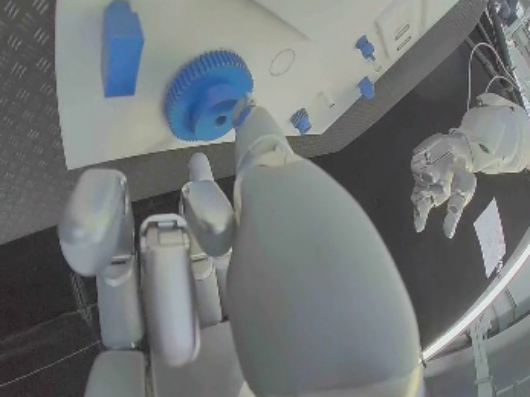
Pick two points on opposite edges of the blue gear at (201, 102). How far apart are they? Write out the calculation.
Real span ≈ 5.6 cm
Endpoints: (182, 139), (229, 52)
Span in the image = √((229 - 182)² + (139 - 52)²) = 99 px
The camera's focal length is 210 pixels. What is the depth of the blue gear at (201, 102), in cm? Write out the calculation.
Depth = focal length · real span / span in the image = 210 · 5.6 / 99 = 11.9 cm
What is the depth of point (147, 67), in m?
0.089
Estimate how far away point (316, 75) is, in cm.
19.6
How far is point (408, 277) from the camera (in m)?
0.858
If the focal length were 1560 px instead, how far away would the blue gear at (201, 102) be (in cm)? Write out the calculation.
Depth = focal length · real span / span in the image = 1560 · 5.6 / 99 = 88.2 cm
